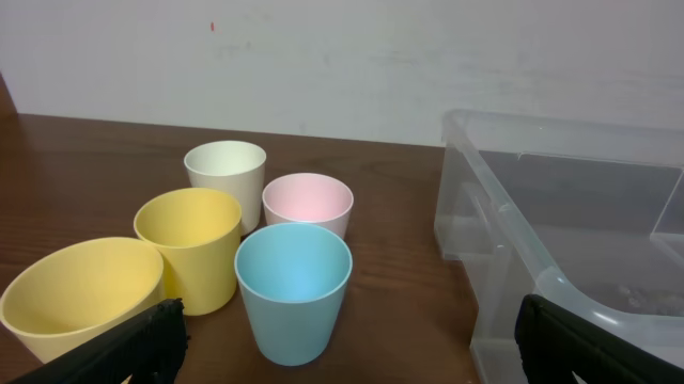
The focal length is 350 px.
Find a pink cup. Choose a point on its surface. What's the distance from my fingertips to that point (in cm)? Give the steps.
Where the fingertips would meet: at (341, 315), depth ≈ 9.5 cm
Pink cup: at (307, 197), depth ≈ 36.9 cm
Ahead = object depth − fingertip depth = 36.9 − 9.5 = 27.4 cm
Right of the fingertips ≈ -3.9 cm
Down from the fingertips ≈ -2.9 cm
Distance = √(ahead² + right² + down²) = √(27.4² + (-3.9)² + (-2.9)²) = 27.8 cm
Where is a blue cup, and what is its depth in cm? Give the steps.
Position in the image: (293, 257)
Opposite edges: (282, 224), (318, 354)
Size in pixels = √((318 − 282)² + (354 − 224)²) = 135 px
Actual size ≈ 9.9 cm
Depth = focal length × actual size ÷ size in pixels = 350 × 9.9 ÷ 135 = 25.7 cm
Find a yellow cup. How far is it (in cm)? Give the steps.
Position in the image: (186, 222)
Opposite edges: (173, 191), (228, 299)
Size in pixels = √((228 − 173)² + (299 − 191)²) = 121 px
Actual size ≈ 10.6 cm
Depth = focal length × actual size ÷ size in pixels = 350 × 10.6 ÷ 121 = 30.7 cm
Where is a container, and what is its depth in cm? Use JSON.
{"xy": [559, 220], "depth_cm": 41.6}
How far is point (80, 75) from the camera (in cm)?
55.8
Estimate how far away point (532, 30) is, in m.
0.51
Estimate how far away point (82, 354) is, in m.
0.07
